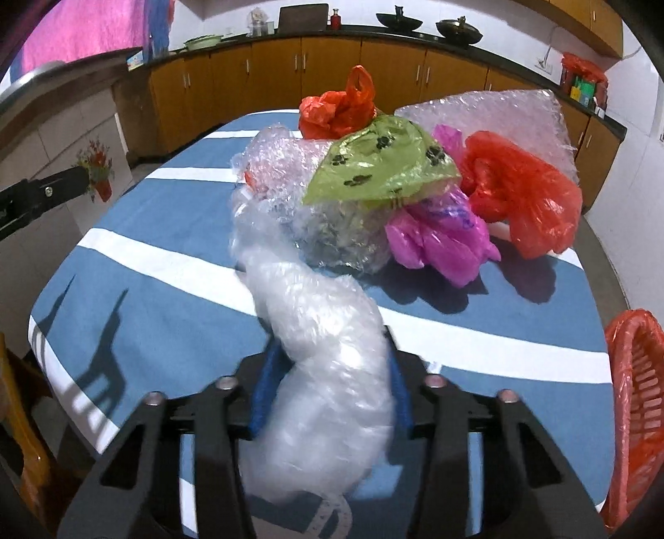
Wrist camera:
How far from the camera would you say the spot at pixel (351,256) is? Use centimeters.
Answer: 15.2
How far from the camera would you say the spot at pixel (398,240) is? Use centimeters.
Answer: 13.1
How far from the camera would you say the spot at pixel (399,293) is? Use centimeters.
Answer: 15.3
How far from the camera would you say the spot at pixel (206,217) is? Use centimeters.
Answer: 19.8
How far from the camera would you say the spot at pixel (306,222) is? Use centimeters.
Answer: 15.3
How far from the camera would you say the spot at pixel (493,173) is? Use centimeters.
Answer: 15.6
